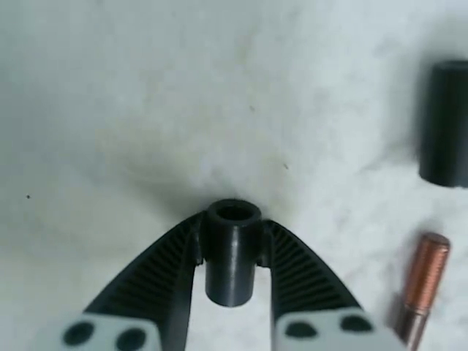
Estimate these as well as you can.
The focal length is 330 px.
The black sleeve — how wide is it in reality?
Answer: 23 mm
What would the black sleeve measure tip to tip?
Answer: 41 mm
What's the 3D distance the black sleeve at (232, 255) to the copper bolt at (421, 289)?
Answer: 70 mm
